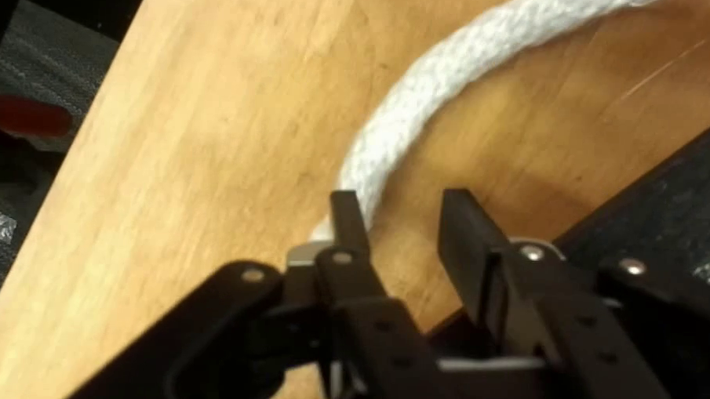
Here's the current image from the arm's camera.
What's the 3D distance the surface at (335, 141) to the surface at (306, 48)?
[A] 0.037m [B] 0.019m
A
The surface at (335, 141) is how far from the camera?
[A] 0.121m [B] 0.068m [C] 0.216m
C
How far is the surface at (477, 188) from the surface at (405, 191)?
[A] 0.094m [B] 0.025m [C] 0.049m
B
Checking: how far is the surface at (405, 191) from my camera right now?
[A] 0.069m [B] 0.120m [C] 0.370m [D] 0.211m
D
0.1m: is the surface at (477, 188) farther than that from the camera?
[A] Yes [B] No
A
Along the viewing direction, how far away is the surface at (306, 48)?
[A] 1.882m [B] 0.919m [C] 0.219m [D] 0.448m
C
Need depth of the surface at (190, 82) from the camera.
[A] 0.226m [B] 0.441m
A
